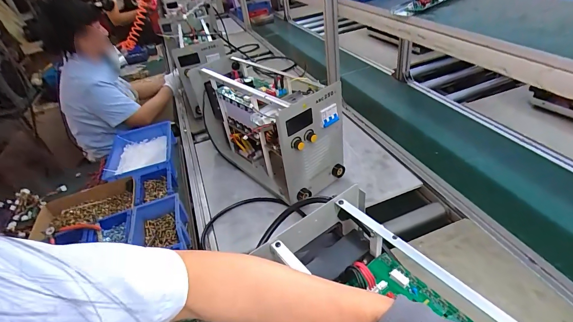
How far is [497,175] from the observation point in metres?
0.965

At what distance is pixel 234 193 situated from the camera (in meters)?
0.958

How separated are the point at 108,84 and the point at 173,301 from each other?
4.109 ft

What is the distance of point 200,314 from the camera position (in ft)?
1.000

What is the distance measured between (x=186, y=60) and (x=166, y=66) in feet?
3.079

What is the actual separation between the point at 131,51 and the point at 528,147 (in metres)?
2.318

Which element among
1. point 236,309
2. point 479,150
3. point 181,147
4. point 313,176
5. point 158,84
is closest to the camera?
point 236,309

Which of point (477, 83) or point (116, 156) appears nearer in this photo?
point (116, 156)

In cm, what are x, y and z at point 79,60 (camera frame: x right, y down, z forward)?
(-83.4, -40.5, 124.3)

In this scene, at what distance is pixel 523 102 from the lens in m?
1.087

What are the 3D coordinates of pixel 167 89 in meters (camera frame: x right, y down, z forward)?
(-0.585, -0.349, 1.519)

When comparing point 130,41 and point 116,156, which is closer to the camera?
point 116,156

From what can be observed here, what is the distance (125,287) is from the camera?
266mm

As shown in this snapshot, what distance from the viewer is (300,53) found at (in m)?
2.158

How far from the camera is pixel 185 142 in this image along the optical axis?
1246mm

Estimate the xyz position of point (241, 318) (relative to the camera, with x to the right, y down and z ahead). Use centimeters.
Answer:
(-4.4, 15.3, 30.1)

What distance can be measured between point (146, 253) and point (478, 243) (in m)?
0.711

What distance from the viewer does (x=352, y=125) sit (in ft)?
3.625

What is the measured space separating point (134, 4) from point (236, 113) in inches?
76.61

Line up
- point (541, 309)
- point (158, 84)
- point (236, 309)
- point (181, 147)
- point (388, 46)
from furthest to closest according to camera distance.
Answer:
1. point (388, 46)
2. point (158, 84)
3. point (181, 147)
4. point (541, 309)
5. point (236, 309)

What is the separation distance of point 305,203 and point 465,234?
45.7 cm

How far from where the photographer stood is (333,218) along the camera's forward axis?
466 millimetres

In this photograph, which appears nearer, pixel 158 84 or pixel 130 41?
pixel 158 84
